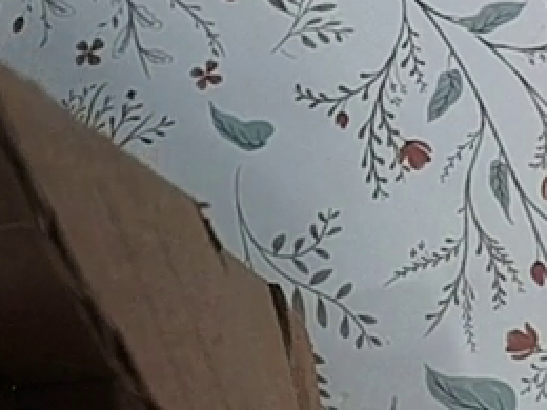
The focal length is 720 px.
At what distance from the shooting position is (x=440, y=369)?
23.4 cm

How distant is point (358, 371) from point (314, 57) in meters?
0.120

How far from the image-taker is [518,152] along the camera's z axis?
253 mm

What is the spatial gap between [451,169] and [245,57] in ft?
0.303

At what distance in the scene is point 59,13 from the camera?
11.89 inches

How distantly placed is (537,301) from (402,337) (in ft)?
0.157

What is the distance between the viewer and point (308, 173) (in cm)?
26.2

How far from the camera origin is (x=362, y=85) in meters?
0.270

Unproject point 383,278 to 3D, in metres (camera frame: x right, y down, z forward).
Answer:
(0.038, 0.026, 0.247)

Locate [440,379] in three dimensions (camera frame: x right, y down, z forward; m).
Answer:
(0.056, 0.059, 0.233)

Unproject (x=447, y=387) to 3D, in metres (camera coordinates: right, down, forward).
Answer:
(0.058, 0.062, 0.232)

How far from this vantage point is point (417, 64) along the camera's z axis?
0.883ft

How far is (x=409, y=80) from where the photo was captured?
0.267 metres

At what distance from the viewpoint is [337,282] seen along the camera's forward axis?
24.9 centimetres

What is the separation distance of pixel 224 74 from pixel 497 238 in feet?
0.402

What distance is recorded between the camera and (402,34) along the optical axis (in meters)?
0.274

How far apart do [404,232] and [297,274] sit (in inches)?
1.58
